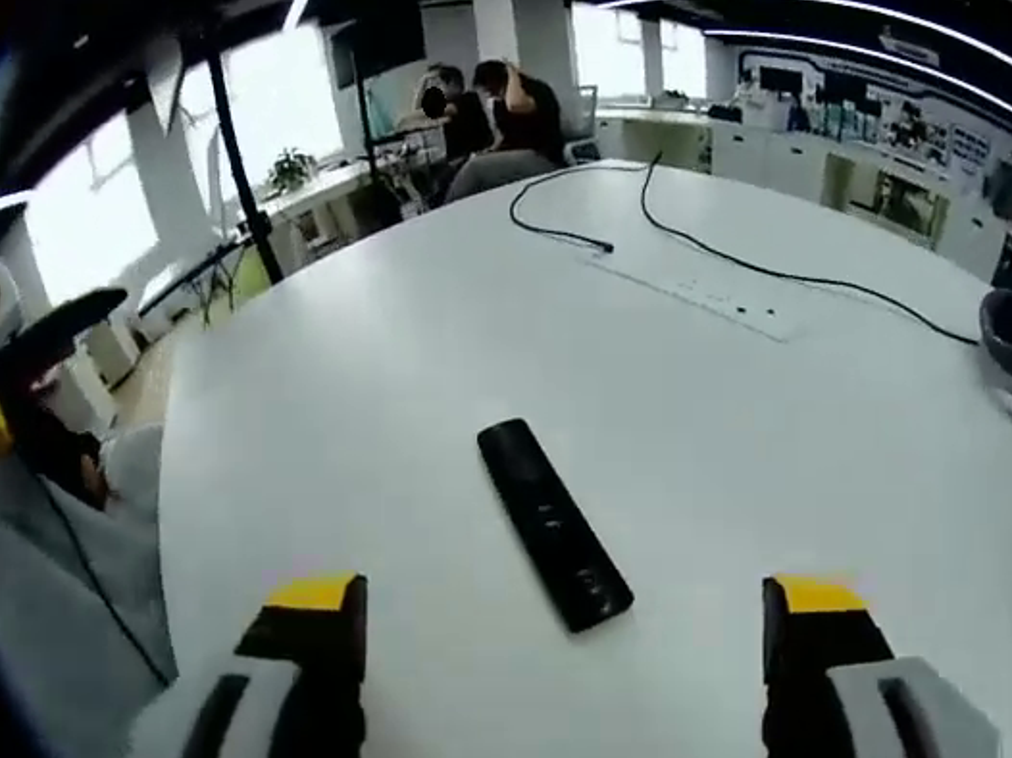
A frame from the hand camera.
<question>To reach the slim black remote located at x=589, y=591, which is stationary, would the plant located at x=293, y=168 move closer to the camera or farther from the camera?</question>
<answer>Closer</answer>
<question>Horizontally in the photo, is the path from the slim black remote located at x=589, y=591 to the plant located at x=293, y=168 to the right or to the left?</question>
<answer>Left</answer>
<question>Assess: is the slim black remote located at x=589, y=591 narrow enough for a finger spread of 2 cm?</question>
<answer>Nope</answer>
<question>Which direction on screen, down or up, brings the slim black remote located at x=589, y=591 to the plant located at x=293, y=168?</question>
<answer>Up</answer>
